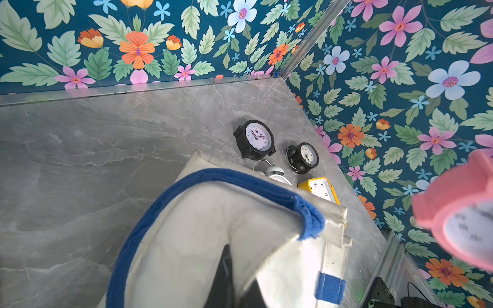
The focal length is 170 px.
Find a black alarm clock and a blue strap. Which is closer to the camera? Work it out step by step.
Black alarm clock: at (254, 136), depth: about 48.2 cm
Blue strap: at (298, 205), depth: about 9.0 cm
Compare the depths: 9.0 < 48.2
Answer: blue strap
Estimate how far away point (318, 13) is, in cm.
57.1
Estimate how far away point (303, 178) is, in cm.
54.9
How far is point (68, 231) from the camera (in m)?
0.269
